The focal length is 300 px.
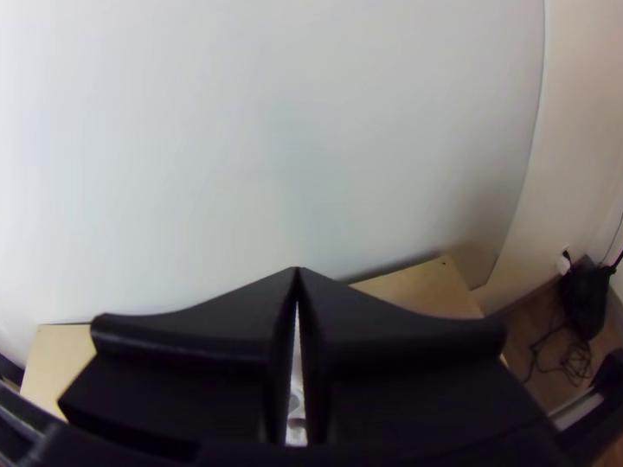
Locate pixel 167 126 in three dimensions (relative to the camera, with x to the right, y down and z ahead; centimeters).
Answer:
(-20.4, -14.7, 36.5)

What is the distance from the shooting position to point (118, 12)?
0.769 feet

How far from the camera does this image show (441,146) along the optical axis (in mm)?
488

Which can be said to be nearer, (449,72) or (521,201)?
(449,72)

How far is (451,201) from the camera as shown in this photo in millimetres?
590

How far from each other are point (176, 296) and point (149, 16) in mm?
556

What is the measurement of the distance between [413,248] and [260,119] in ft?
1.50

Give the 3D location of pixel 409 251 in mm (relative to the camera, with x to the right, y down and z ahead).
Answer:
(228, 45, 668)

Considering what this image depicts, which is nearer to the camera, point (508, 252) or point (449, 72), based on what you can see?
point (449, 72)

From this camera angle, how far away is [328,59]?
0.35 m

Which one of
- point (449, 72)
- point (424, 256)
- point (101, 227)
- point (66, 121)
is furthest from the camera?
point (424, 256)

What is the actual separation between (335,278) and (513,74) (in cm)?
57.8

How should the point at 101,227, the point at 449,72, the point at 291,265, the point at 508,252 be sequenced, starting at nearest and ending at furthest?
the point at 449,72 < the point at 101,227 < the point at 291,265 < the point at 508,252

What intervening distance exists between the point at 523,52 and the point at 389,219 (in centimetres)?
44.2

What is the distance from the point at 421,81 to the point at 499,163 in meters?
0.30

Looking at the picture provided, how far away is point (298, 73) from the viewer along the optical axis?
0.36 meters

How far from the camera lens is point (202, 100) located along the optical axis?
35.3cm

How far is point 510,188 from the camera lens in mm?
613

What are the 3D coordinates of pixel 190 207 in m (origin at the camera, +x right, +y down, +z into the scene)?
(-0.201, -0.039, 0.467)

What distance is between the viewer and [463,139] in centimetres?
48.7

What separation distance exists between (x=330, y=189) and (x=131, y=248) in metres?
0.40

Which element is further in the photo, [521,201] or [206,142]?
[521,201]

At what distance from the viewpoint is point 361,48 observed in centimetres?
34.7
